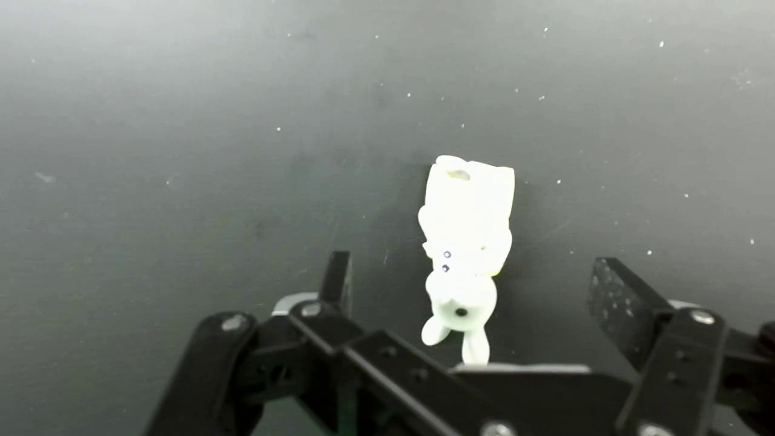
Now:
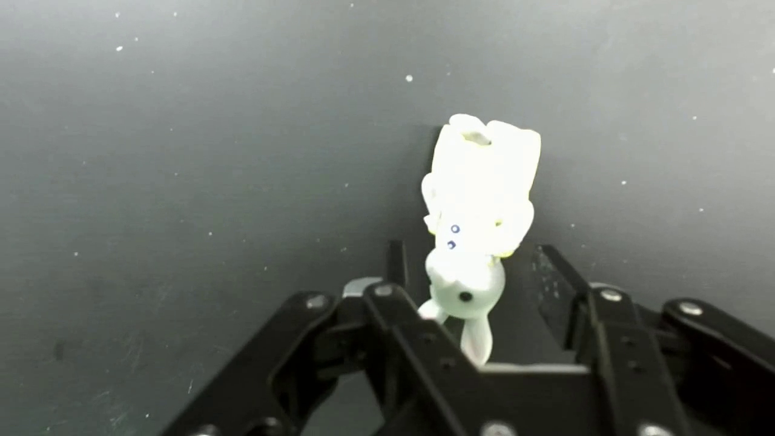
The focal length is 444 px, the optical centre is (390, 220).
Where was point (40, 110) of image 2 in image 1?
out of view
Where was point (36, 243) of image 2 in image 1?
[241, 122]
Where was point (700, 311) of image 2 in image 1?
on the gripper
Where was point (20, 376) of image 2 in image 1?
[222, 260]
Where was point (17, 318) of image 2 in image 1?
[221, 200]
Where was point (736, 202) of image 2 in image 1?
out of view
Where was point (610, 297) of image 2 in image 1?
on the gripper
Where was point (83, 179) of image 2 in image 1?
[286, 53]
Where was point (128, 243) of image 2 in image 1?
[328, 113]
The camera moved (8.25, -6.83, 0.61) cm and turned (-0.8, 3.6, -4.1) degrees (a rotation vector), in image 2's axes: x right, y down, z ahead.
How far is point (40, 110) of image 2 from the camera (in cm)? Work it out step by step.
Match in image 1: out of view, so can't triangulate
Depth: about 19.6 cm
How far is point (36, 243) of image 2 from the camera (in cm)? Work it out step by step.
Match in image 1: (241, 122)
Lens distortion: small
With the camera's turn undone = (241, 122) rotated by (0.8, -3.6, 4.1) degrees = (217, 101)
Disparity in x = 217 - 36 = 181 px
Pixels from centre = 217 - 390 = -173 px
Depth = (focal length * move right - pixels from centre * move ahead) / disparity = (444 * 8.25 - (-173) * 0.61) / 181 = (3663 - (-105.53)) / 181 = 3768.53 / 181 = 20.8 cm
